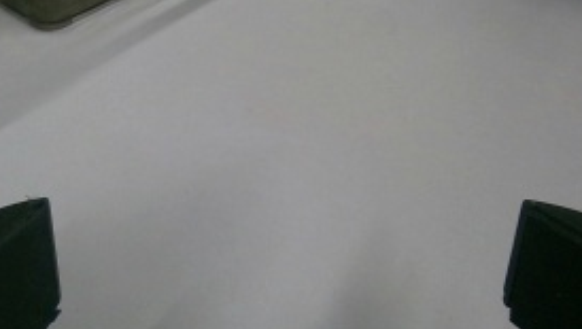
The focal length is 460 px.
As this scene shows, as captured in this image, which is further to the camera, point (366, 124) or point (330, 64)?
point (330, 64)

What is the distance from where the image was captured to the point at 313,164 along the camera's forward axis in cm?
18.0

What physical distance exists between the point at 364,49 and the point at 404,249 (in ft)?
0.388

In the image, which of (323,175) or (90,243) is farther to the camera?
(323,175)

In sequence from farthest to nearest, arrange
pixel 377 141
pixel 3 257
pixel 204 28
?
pixel 204 28, pixel 377 141, pixel 3 257

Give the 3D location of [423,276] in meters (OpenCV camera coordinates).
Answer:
(0.043, 0.037, 0.157)

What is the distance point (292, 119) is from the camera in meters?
0.194

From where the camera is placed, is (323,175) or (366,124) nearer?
(323,175)

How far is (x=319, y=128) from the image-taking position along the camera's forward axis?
195mm

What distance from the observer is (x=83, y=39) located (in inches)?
7.80

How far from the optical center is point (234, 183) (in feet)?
0.538

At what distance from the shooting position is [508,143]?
218 mm

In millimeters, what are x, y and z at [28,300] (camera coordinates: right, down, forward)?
(-42, 22, 69)

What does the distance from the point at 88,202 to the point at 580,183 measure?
0.655 feet

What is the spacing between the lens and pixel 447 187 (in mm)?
189

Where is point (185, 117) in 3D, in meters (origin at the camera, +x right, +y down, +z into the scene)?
(-0.042, -0.018, 0.181)

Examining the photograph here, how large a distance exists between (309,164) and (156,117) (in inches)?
2.45

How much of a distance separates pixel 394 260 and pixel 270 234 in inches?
1.68

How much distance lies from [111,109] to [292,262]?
0.300ft

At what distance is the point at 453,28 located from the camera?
10.98 inches

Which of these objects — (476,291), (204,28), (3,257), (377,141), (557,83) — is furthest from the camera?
(557,83)

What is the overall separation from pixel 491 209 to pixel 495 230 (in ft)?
0.035

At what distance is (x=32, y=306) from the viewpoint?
0.232ft
